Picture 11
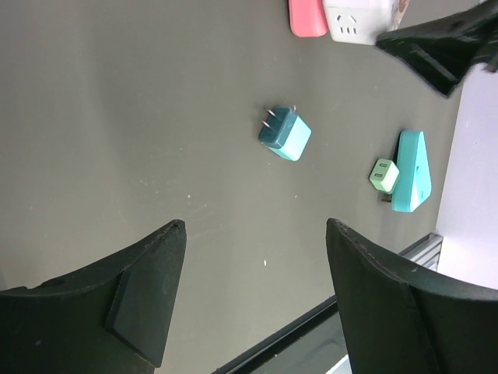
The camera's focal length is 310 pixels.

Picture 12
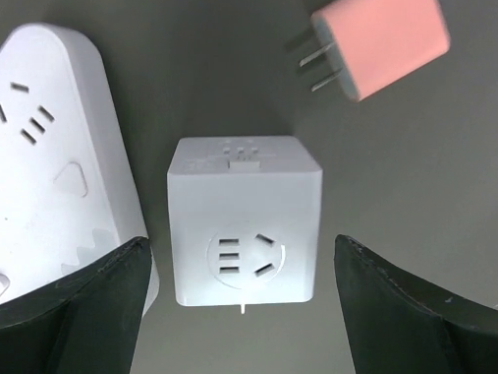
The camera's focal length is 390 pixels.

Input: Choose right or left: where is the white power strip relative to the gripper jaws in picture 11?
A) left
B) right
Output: B) right
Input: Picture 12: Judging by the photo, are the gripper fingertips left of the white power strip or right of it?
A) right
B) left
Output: A) right
